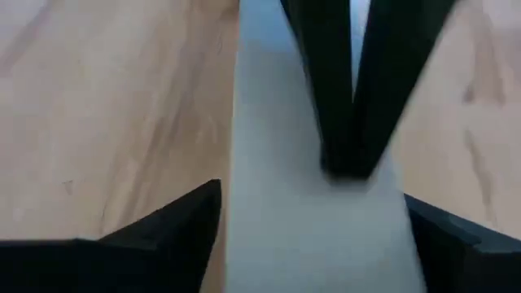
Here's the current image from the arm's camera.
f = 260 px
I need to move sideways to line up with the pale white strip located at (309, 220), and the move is 0.3cm to the right.
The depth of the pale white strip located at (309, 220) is 7.5cm.
